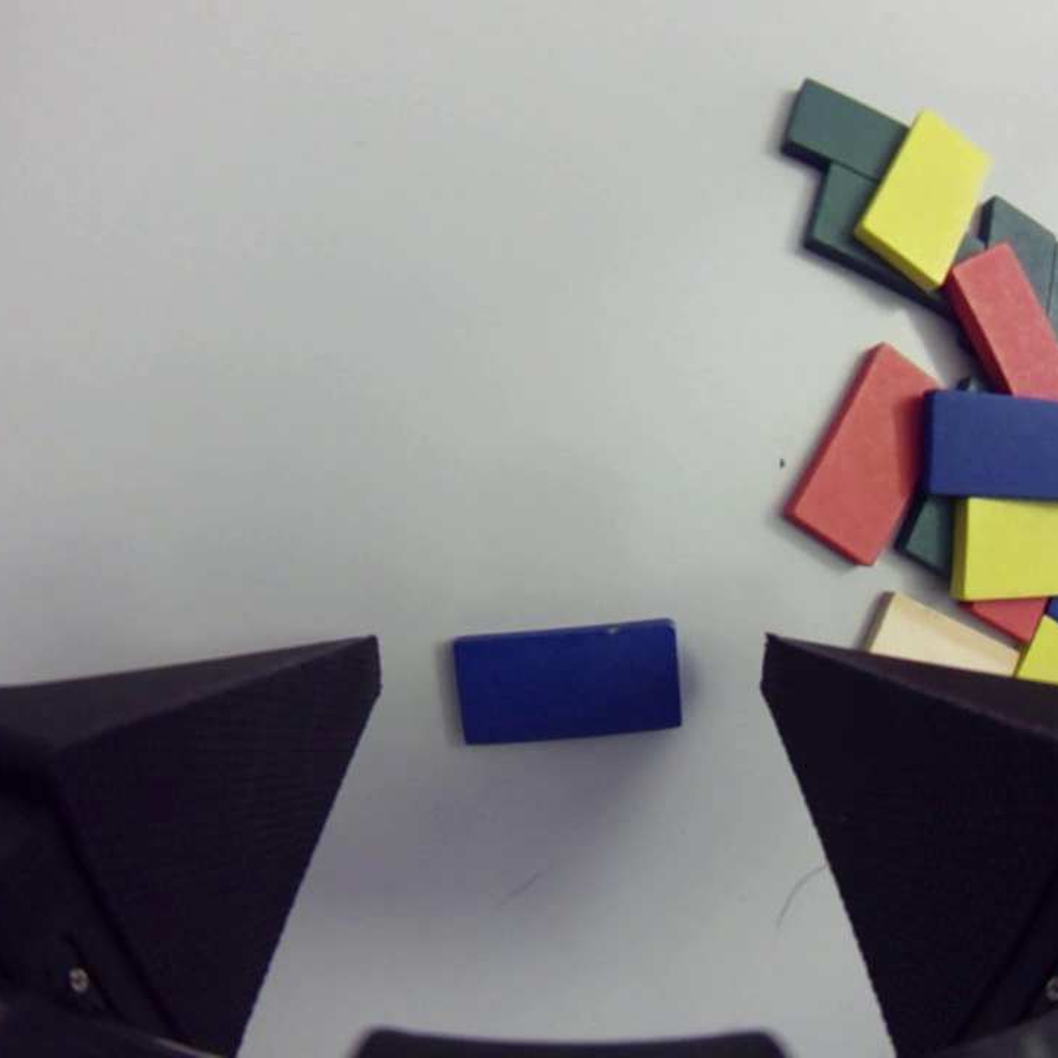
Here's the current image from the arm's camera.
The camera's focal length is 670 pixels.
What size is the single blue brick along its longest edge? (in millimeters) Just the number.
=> 42
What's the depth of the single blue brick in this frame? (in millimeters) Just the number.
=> 123
